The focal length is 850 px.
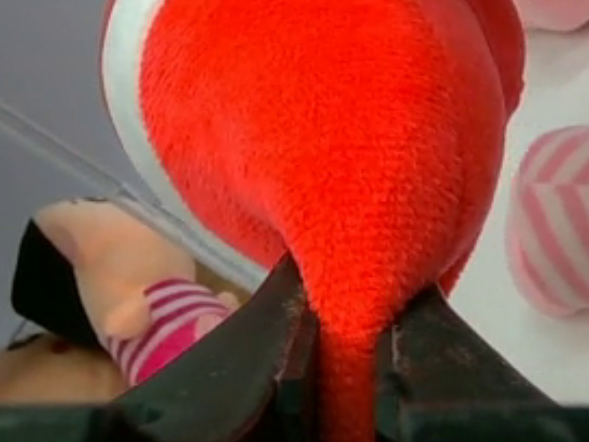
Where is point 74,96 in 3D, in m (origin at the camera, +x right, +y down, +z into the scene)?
(-0.180, -0.104, 0.720)

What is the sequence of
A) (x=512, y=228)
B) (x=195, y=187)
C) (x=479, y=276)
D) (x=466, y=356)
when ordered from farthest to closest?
(x=479, y=276) → (x=512, y=228) → (x=195, y=187) → (x=466, y=356)

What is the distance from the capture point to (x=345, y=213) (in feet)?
0.355

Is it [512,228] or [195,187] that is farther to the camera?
[512,228]

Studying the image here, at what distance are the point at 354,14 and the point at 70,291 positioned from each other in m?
0.437

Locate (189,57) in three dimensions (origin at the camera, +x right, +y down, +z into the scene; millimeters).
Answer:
(-17, -27, 142)

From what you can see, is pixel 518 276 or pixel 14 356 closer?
pixel 518 276

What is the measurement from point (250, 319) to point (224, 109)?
1.64 inches

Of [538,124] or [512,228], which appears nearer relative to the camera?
[512,228]

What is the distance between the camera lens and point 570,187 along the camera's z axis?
364 mm

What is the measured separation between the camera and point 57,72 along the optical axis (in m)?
0.707

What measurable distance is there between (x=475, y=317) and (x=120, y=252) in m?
0.212

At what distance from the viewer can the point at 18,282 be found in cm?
54.7

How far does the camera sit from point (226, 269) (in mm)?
552

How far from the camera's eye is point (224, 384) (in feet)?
0.276

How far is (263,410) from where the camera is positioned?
7.3cm

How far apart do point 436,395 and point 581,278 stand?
315 millimetres

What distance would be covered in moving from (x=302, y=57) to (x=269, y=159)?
17 millimetres

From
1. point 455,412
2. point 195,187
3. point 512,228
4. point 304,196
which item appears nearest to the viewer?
point 455,412

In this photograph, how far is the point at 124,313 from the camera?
49.6cm

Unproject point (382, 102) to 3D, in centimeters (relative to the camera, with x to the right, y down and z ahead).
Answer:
(1.2, -1.6, 11.4)

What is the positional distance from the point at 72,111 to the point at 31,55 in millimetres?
59

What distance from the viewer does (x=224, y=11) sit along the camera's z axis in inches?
5.48
